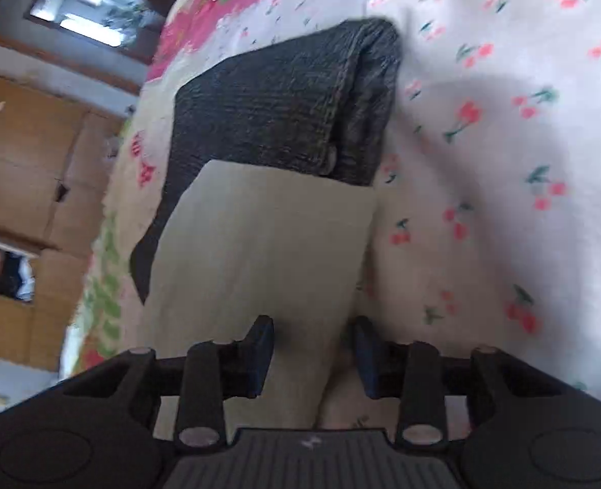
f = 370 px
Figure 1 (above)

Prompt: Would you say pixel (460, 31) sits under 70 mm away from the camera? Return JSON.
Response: {"value": false}

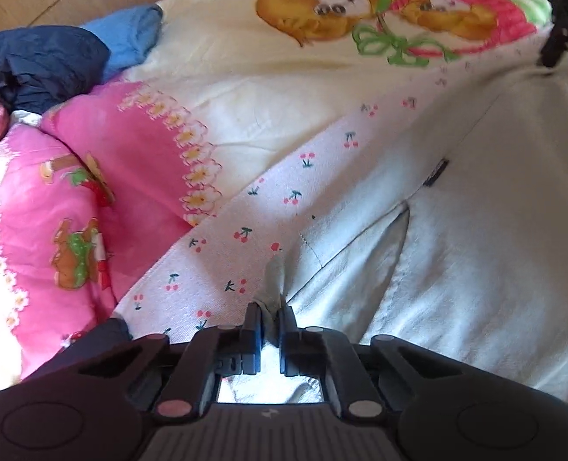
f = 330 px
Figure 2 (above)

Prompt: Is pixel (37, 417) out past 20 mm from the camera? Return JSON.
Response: {"value": true}

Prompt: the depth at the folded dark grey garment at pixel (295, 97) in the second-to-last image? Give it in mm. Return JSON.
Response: {"value_mm": 195}

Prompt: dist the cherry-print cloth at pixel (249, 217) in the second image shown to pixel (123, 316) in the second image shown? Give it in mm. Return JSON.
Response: {"value_mm": 120}

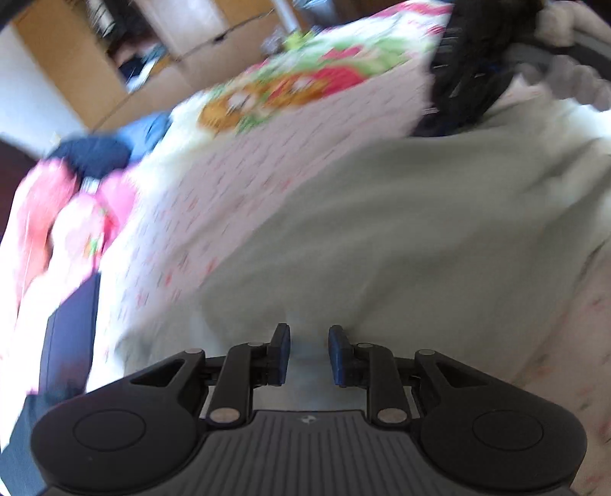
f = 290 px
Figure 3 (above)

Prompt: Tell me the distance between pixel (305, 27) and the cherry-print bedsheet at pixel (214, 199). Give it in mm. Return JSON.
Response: {"value_mm": 2599}

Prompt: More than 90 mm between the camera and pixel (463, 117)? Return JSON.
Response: {"value": true}

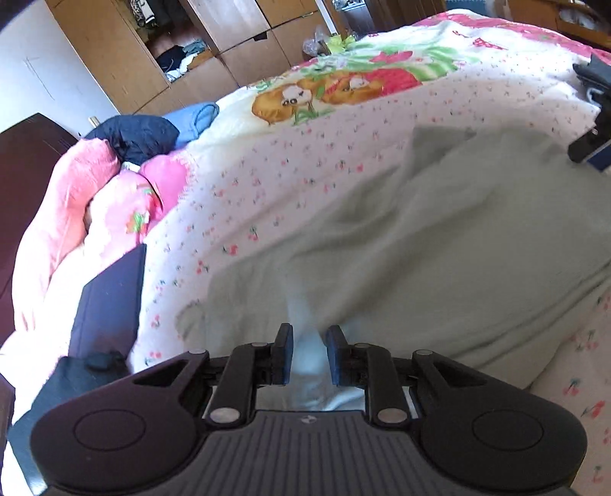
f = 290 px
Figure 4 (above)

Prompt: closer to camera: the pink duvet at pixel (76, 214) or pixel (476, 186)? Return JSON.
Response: {"value": "pixel (476, 186)"}

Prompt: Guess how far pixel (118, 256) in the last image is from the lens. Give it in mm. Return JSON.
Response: {"value_mm": 424}

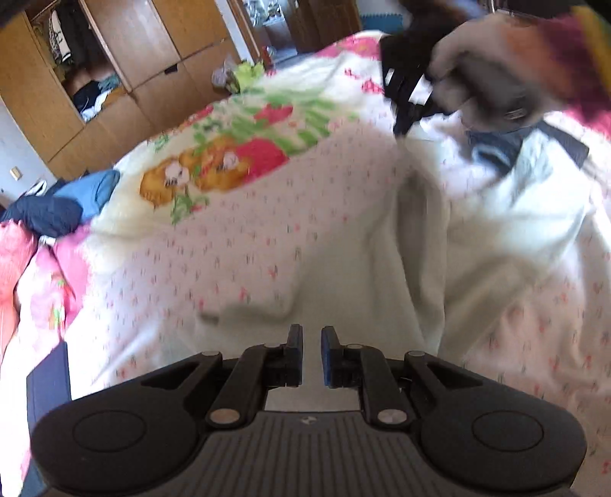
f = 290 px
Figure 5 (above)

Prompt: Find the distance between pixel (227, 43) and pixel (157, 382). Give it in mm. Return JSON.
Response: {"value_mm": 2283}

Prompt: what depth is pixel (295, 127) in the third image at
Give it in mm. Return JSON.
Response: {"value_mm": 334}

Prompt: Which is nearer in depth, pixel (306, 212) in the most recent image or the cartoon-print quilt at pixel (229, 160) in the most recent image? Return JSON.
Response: {"value": "pixel (306, 212) in the most recent image"}

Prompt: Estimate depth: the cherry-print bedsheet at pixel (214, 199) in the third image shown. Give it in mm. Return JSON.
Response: {"value_mm": 324}

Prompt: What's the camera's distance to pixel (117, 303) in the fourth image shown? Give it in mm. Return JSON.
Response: {"value_mm": 325}

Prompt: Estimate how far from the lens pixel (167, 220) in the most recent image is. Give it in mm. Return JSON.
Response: {"value_mm": 524}

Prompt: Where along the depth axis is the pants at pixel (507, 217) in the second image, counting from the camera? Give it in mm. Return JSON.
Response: {"value_mm": 159}

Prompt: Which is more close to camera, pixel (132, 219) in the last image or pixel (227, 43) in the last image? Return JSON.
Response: {"value": "pixel (132, 219) in the last image"}

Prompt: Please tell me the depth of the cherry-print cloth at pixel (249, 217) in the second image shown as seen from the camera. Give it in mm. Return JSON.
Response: {"value_mm": 215}

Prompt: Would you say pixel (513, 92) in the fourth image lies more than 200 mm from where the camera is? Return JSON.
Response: {"value": true}

